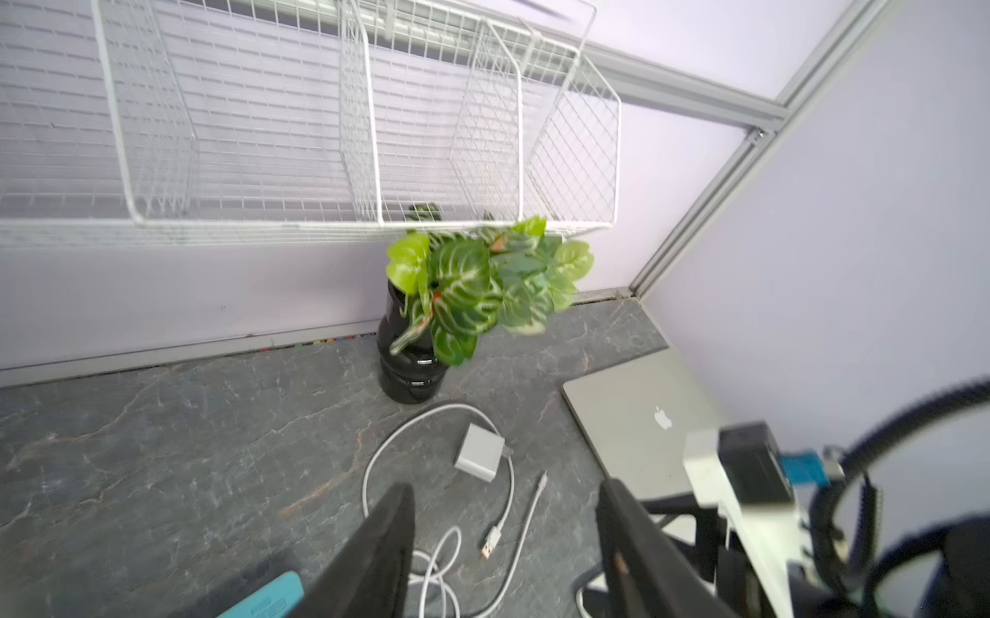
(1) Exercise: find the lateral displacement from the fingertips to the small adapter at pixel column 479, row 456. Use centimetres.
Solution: Maybe 2.4 cm to the left.
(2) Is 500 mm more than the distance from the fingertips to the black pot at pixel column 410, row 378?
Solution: Yep.
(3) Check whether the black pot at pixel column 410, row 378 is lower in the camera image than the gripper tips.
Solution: Nope.
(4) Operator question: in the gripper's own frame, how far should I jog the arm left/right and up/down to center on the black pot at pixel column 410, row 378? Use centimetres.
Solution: It's 10.8 cm to the left and 18.1 cm down in the gripper's frame.
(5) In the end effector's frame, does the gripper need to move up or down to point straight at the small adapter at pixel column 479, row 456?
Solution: It's down.
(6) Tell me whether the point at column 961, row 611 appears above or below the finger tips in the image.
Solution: In the image, the point at column 961, row 611 is below the finger tips.
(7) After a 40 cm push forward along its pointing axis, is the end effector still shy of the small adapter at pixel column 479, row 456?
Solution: Nope.
